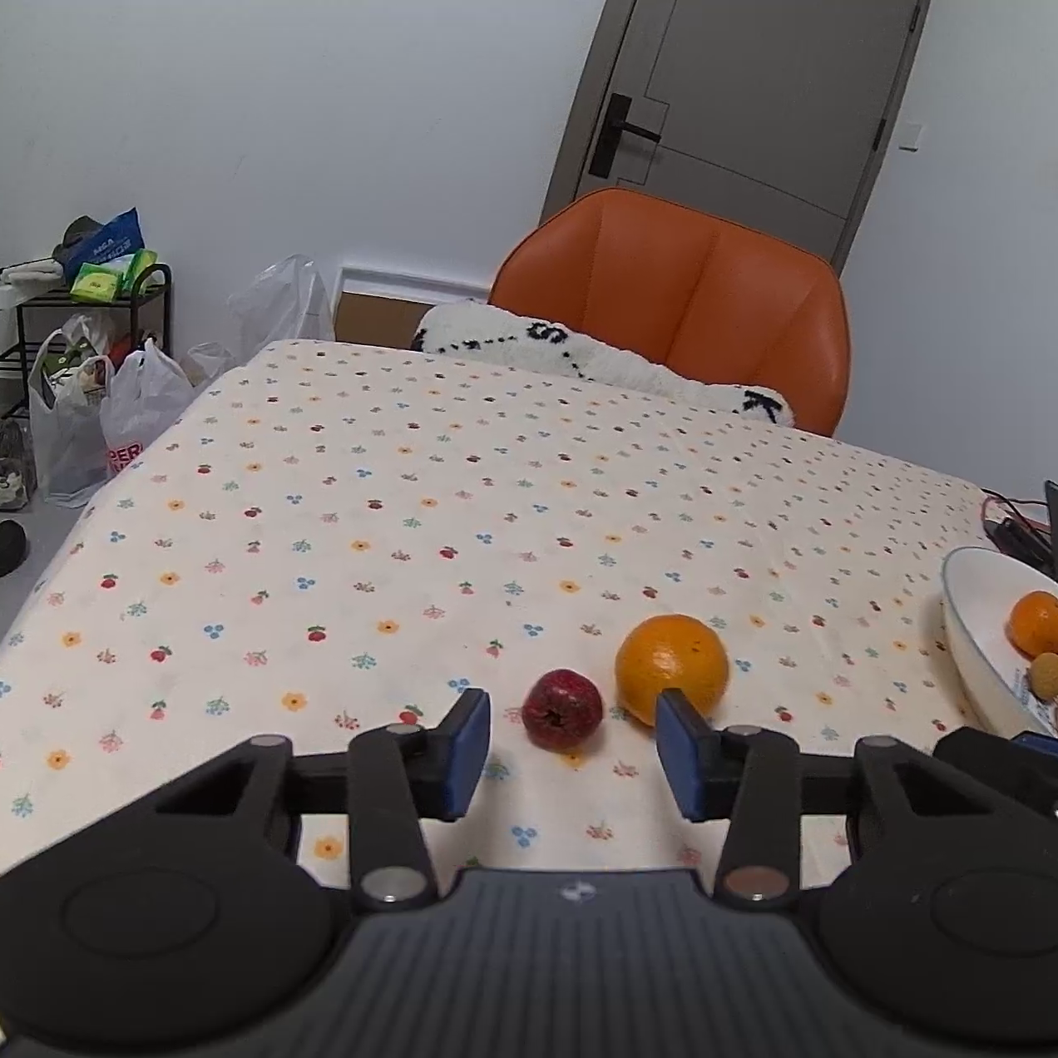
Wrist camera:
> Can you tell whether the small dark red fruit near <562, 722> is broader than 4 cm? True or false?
False.
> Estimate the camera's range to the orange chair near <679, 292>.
Estimated at 77.7 cm.
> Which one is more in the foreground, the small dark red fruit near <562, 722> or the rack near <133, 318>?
The small dark red fruit is nearer.
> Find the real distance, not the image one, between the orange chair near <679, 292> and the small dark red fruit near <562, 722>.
About 73.4 cm, straight-line.
